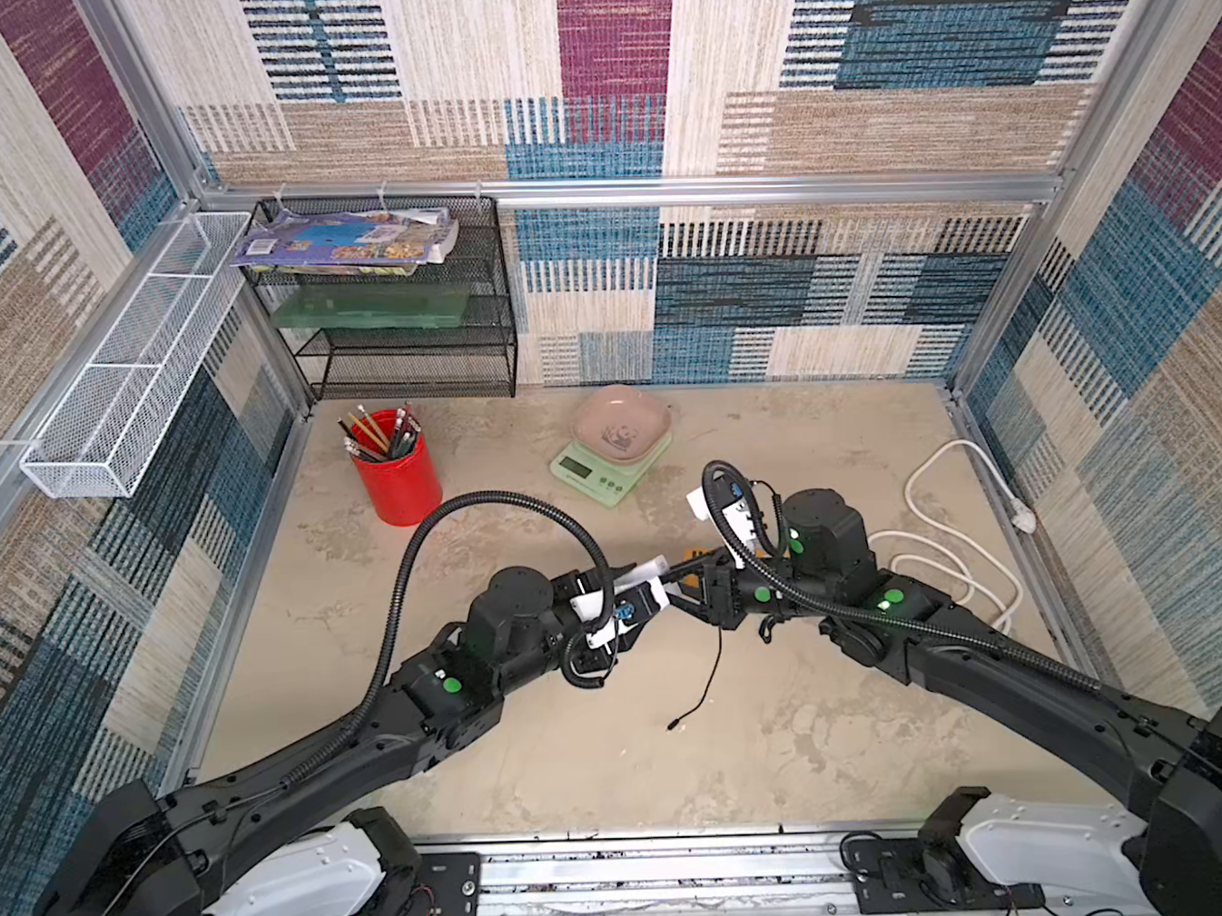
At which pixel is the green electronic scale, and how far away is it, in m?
(607, 484), 1.079 m
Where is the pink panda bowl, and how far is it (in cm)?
(620, 423), 112.4 cm
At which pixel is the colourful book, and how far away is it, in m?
(366, 242), 0.830 m
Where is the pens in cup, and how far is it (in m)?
(376, 434), 0.997 m
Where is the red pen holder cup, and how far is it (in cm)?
(389, 452), 100.2 cm
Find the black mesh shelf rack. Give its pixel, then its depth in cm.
(400, 295), 104.9 cm
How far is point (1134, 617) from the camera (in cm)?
88.0
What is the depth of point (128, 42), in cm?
79.1
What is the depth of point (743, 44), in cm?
82.3
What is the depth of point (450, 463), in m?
1.142
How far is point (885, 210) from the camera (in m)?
1.015
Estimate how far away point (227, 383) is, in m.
1.040
